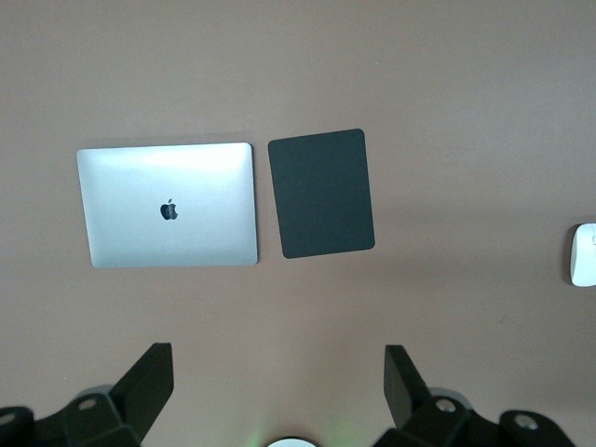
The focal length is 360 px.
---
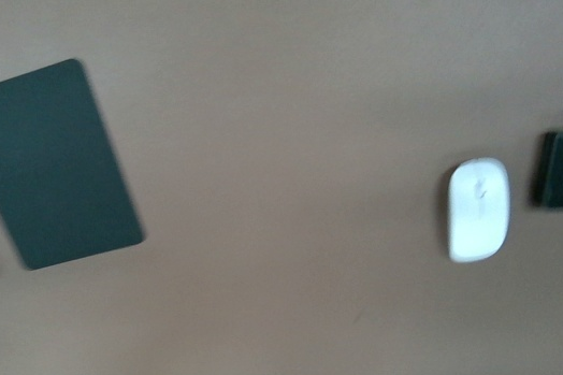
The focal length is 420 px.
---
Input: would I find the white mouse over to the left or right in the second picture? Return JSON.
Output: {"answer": "right"}
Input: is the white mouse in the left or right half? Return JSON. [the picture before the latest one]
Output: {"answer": "right"}
